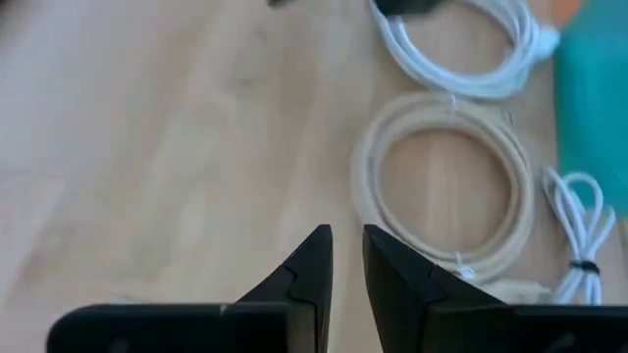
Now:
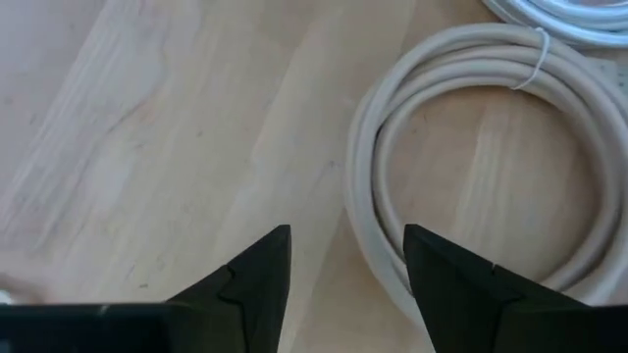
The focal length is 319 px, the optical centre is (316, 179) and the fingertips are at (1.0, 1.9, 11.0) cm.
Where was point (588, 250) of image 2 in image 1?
[506, 223]
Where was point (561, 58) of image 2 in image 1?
[466, 108]
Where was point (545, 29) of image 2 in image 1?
[451, 92]
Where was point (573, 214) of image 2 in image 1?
[497, 200]
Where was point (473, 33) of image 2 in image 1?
[413, 100]
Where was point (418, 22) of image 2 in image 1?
[379, 96]
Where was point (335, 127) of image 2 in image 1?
[340, 165]
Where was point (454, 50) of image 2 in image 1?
[405, 110]
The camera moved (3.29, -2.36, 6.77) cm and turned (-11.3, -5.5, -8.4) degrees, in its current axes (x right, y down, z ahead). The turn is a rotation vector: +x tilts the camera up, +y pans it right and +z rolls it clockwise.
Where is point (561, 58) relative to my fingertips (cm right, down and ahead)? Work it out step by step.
Match in image 1: (466, 108)
Lens distortion: small
Without the rotation = (466, 108) rotated by (11.3, 5.5, 8.4) degrees = (531, 61)
Parallax in x = 531 - 561 = -30 px
Pixels from centre = 531 - 316 = 215 px
Depth = (focal length × move right - pixels from centre × move ahead) / parallax = (319 × 3.29 - 215 × 6.77) / (-30) = (1049.51 - 1455.55) / (-30) = -406.04 / (-30) = 13.5 cm
Right of the camera ≈ 10.5 cm
Down from the camera ≈ -5.2 cm
From the fingertips = (right, down, depth) - fingertips = (10.5, -5.2, 13.5) - (1.0, 1.9, 11.0) = (9.5, -7.1, 2.5) cm
Between the fingers? no
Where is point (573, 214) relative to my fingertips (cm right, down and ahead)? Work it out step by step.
Match in image 1: (497, 200)
Lens distortion: small
Without the rotation = (497, 200) rotated by (11.3, 5.5, 8.4) degrees = (539, 167)
Parallax in y = 167 - 214 = -47 px
Pixels from centre = 167 - 179 = -12 px
Depth = (focal length × move down - pixels from centre × move ahead) / parallax = (319 × (-2.36) - (-12) × 6.77) / (-47) = (-752.84 - (-81.24)) / (-47) = -671.6 / (-47) = 14.3 cm
Right of the camera ≈ 11.7 cm
Down from the camera ≈ 1.6 cm
From the fingertips = (right, down, depth) - fingertips = (11.7, 1.6, 14.3) - (1.0, 1.9, 11.0) = (10.7, -0.3, 3.3) cm
Between the fingers? no
